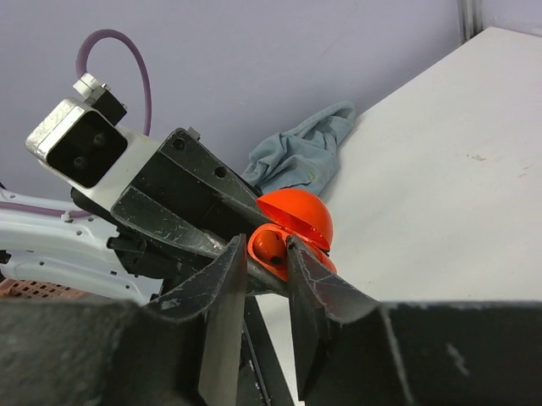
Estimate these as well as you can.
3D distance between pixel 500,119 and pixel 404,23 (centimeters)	29
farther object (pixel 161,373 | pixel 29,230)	pixel 29,230
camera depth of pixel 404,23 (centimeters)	68
